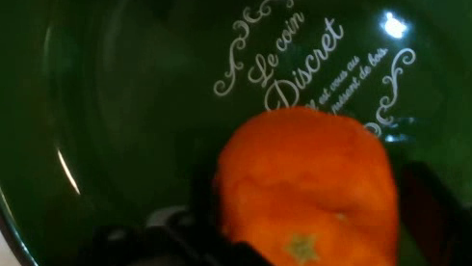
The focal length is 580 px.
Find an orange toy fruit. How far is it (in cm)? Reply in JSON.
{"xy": [306, 185], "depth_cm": 16.3}
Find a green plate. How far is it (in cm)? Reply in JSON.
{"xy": [119, 52], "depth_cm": 21.2}
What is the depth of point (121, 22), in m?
0.21
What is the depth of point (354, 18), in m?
0.20
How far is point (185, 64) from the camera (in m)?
0.21
